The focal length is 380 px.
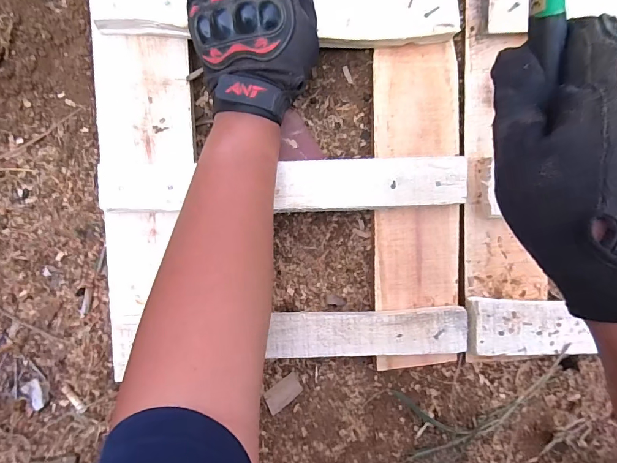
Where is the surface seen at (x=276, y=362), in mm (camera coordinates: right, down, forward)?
(-36, 142, 404)

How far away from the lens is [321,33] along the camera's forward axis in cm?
35.4

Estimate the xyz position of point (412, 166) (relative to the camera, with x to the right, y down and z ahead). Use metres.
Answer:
(0.100, -0.063, 0.369)

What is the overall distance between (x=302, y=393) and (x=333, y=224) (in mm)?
185

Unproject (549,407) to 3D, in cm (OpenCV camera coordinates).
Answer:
(27.1, 19.9, 43.5)

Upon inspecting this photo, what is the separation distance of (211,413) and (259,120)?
8.81 inches

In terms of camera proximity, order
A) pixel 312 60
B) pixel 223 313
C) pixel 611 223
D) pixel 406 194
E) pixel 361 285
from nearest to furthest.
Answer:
pixel 611 223, pixel 223 313, pixel 312 60, pixel 406 194, pixel 361 285

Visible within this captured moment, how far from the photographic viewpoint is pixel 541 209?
20.0 cm

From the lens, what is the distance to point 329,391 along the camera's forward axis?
404 millimetres

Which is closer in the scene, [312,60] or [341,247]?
[312,60]

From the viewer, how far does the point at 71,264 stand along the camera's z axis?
0.39 meters

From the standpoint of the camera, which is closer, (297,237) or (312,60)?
(312,60)

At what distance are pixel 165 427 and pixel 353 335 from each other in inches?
8.15

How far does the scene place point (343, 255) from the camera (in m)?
0.42

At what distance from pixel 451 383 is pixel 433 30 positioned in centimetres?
36.5

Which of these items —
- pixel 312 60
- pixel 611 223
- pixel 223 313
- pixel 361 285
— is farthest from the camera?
pixel 361 285

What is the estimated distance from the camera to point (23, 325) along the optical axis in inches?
14.83

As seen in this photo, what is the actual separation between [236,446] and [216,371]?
0.04 metres

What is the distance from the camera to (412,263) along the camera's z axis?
15.68 inches

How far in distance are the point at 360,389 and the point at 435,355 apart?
0.09 meters

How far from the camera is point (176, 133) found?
0.36 m

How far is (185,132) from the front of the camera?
0.36 m

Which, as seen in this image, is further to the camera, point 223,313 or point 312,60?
point 312,60
